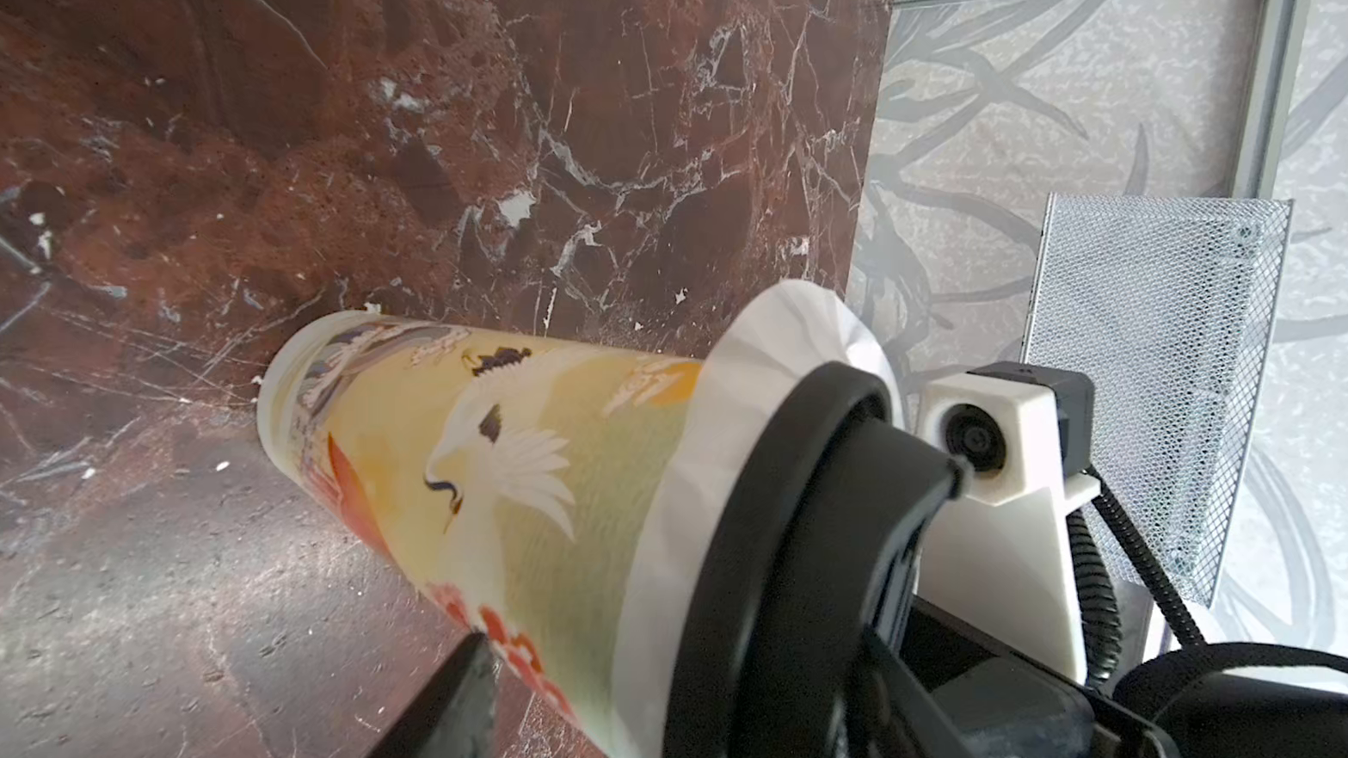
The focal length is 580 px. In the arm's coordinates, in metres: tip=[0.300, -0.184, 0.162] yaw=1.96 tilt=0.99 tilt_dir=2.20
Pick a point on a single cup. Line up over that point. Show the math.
Single cup: at (512, 479)
Spot straight below the gripper: (341, 484)
Gap right in the image ≈ -0.004 m
Gap up in the image ≈ 0.024 m
Image right, in the arm's axes = (cos(yaw), sin(yaw)) = (cos(1.96), sin(1.96)) = (-0.379, 0.925)
Image up, in the arm's axes = (-sin(yaw), cos(yaw)) = (-0.925, -0.379)
Move = gap right × image right + gap up × image up = -0.004 × (-0.379, 0.925) + 0.024 × (-0.925, -0.379) = (-0.021, -0.013) m
New position = tip + move = (0.300, -0.184) + (-0.021, -0.013) = (0.279, -0.197) m
Length of the move = √((-0.021)² + (-0.013)²) = 0.025 m
Lined up before the move (within 0.02 m)? 0.025 ≥ 0.02, so no
